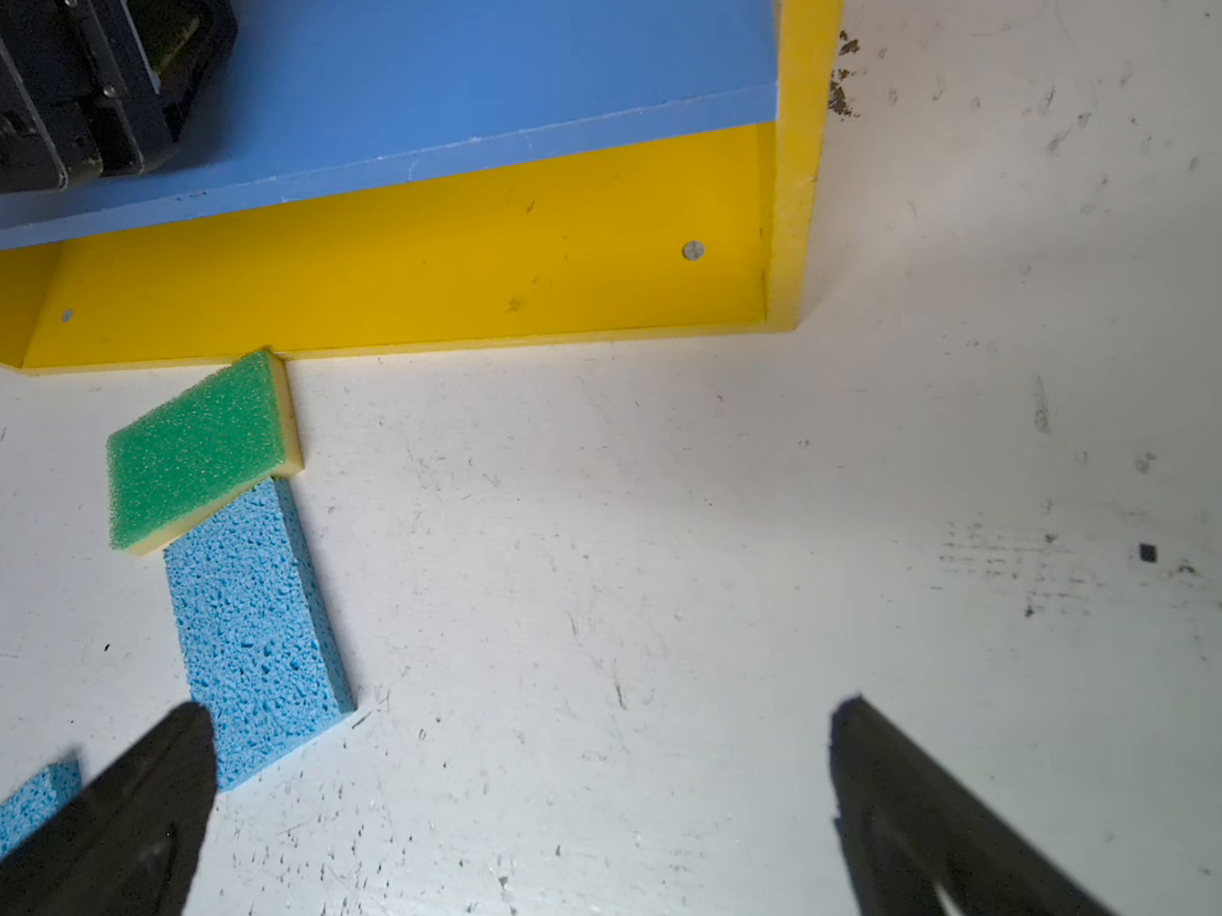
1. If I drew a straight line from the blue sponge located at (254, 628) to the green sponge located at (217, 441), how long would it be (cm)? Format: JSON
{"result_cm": 10}
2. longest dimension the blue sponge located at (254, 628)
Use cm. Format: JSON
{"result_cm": 12}
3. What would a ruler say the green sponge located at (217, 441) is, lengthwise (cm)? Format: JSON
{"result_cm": 12}
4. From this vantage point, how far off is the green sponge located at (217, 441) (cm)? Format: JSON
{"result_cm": 34}
